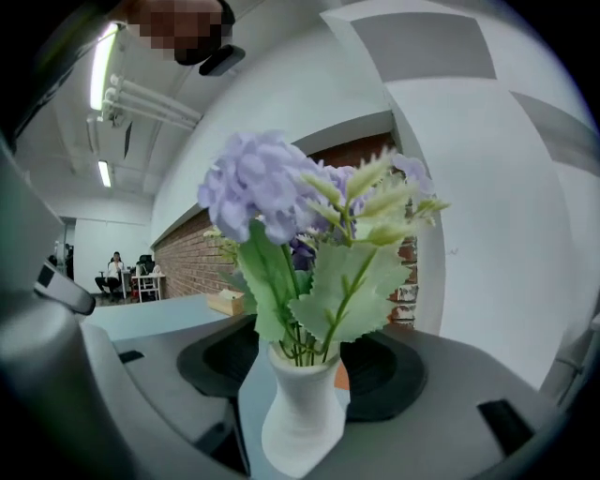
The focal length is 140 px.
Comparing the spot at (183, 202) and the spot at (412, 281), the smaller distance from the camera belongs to the spot at (412, 281).
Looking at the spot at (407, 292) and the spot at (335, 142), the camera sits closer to the spot at (407, 292).
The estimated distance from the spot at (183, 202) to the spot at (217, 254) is 70 centimeters.
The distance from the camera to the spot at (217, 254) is 90 centimeters.
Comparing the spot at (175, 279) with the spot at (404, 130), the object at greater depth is the spot at (175, 279).
